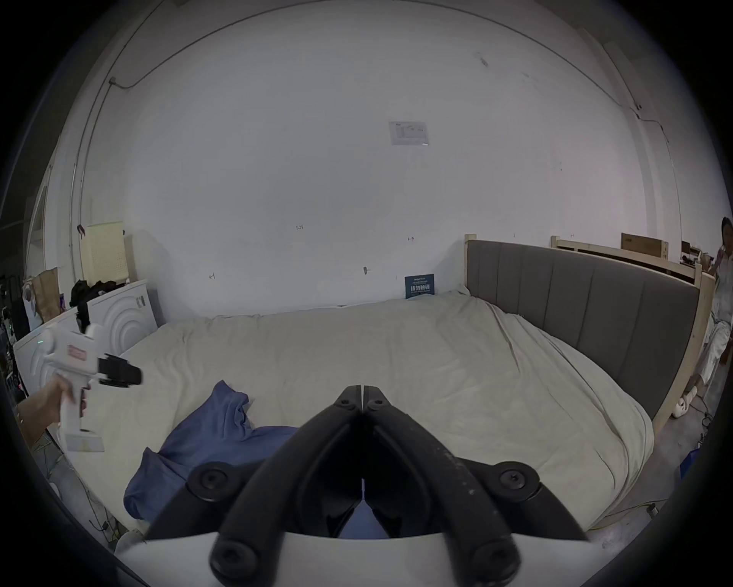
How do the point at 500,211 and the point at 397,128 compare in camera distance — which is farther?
the point at 500,211

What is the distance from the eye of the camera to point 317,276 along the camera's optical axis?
1.196 metres

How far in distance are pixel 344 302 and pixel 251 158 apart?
1037mm

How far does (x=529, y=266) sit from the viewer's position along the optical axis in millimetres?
611

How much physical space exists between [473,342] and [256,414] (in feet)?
2.139

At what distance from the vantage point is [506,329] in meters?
0.636

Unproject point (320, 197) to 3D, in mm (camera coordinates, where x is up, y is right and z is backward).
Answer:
(524, -253, -1088)

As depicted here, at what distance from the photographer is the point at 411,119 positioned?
0.983 meters

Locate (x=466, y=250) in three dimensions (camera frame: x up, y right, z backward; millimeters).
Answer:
(245, 558, -1112)

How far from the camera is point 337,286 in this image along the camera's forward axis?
1217mm

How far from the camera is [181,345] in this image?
74.9 cm

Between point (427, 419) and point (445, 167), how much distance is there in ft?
4.110

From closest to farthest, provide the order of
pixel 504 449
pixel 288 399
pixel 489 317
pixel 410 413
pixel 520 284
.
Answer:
pixel 504 449, pixel 410 413, pixel 288 399, pixel 520 284, pixel 489 317

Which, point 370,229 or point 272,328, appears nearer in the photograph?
point 272,328

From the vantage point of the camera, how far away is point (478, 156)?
1.055m

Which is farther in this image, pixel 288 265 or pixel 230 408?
pixel 288 265

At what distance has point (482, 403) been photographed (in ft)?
1.289

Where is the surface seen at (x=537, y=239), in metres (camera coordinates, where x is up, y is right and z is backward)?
(0.388, 1.219, -1.206)

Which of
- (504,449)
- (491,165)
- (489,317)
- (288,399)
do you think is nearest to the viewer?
(504,449)

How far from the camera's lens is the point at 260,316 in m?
1.120

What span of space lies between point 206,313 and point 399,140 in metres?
1.630

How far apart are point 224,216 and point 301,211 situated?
49.6 cm

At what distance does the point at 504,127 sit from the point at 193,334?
2281 mm
